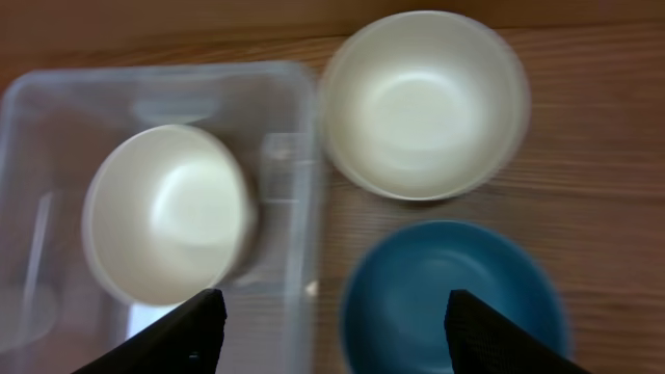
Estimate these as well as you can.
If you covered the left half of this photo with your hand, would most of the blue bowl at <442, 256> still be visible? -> yes
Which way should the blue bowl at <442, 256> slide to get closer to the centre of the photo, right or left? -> left
